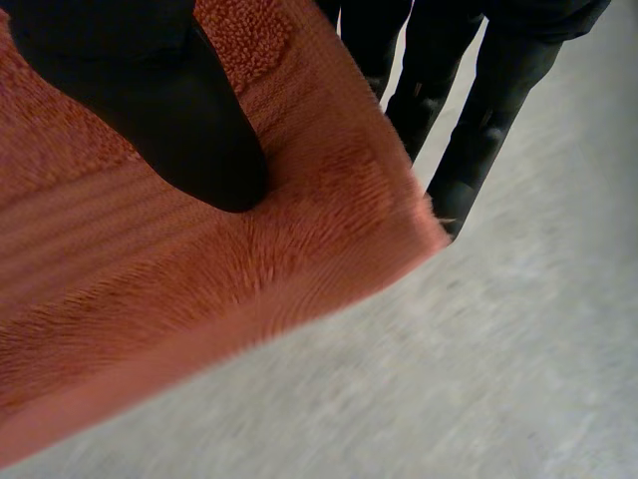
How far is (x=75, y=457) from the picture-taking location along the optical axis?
1.450 feet

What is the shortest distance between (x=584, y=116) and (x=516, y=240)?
39.5 centimetres

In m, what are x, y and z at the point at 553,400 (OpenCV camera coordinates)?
(0.493, 0.340, 0.805)

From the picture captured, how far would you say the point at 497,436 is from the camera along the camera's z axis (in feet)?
2.387

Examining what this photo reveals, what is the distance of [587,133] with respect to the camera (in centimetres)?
92.1

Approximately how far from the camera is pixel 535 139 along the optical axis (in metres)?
0.836

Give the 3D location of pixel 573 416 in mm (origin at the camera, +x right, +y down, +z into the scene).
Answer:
(551, 384, 829)

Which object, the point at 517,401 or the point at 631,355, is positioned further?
the point at 631,355

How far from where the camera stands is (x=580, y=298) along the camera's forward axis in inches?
34.18

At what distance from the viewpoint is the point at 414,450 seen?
0.643 metres

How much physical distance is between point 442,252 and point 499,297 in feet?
0.555

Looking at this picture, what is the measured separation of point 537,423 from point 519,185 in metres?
0.481

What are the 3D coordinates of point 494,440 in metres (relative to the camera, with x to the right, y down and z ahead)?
(0.333, 0.379, 0.723)

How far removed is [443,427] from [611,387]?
20.27 inches

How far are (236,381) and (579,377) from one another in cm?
76.2

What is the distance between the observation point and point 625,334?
3.072 ft

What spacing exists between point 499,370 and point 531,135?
1.615ft

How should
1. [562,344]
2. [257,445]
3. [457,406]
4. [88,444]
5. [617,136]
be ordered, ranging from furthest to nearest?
1. [617,136]
2. [562,344]
3. [457,406]
4. [257,445]
5. [88,444]

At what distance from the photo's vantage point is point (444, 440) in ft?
2.201

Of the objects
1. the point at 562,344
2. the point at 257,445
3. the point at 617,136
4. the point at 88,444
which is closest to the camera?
the point at 88,444

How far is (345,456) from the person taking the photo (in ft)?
1.924

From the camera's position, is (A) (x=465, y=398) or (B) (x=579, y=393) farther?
(B) (x=579, y=393)
